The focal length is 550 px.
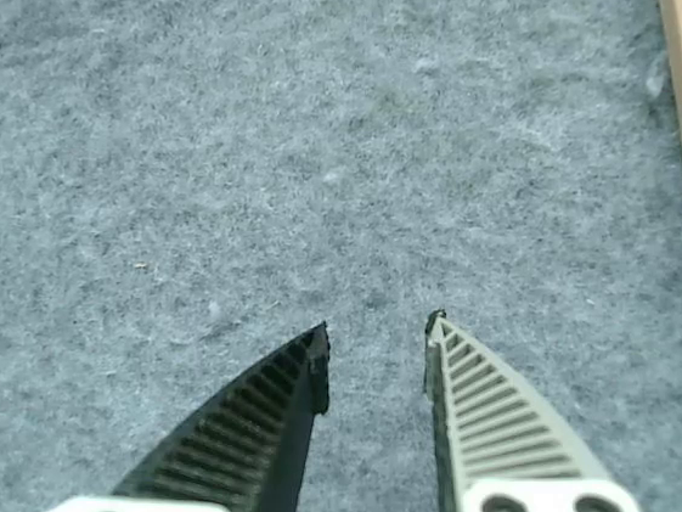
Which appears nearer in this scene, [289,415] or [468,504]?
[468,504]

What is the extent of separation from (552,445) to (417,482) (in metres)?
0.065

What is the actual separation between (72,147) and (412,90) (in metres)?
0.105

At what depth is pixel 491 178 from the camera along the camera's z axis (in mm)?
141

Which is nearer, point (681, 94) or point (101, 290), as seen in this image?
point (681, 94)

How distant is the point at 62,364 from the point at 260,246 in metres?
0.071

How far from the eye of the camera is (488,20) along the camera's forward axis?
0.471 ft

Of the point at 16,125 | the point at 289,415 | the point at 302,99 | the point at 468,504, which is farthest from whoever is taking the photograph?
the point at 16,125

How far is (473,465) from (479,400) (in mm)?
14

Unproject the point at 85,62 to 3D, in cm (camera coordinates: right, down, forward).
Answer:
(-7.8, -5.9, 17.2)

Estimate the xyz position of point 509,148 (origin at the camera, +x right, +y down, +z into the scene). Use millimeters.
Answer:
(43, -27, 140)

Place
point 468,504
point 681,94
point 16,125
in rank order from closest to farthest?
point 468,504
point 681,94
point 16,125

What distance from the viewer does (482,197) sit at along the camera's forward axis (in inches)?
5.54

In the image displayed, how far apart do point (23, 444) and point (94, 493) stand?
28mm

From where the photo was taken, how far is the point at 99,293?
16.6 cm

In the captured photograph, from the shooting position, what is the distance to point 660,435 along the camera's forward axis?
127 mm

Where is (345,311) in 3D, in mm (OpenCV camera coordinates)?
(1, 15, 147)

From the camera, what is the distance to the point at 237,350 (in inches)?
6.05

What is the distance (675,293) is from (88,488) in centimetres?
16.7

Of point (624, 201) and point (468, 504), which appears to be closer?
point (468, 504)

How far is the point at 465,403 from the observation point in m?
0.093

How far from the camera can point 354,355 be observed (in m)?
0.146

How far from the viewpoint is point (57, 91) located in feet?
0.570
